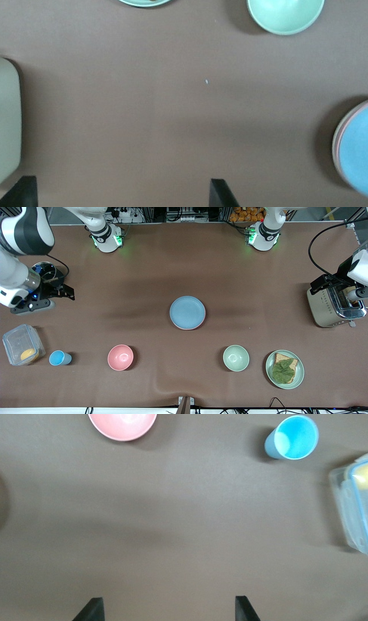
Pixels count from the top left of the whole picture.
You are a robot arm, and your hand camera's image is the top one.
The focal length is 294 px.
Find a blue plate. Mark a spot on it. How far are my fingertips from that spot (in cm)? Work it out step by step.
Where the fingertips would meet: pixel (123, 194), depth ≈ 16.4 cm
Blue plate: pixel (365, 153), depth ≈ 57.6 cm
Forward = object depth - fingertip depth = 57.6 - 16.4 = 41.2 cm
Right of the fingertips ≈ 45.3 cm
Down from the fingertips ≈ 7.6 cm
Straight-line distance = sqrt(forward^2 + right^2 + down^2) = sqrt(41.2^2 + 45.3^2 + 7.6^2) = 61.7 cm
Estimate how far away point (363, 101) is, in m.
0.585
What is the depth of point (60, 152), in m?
0.621
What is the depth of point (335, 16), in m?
0.566
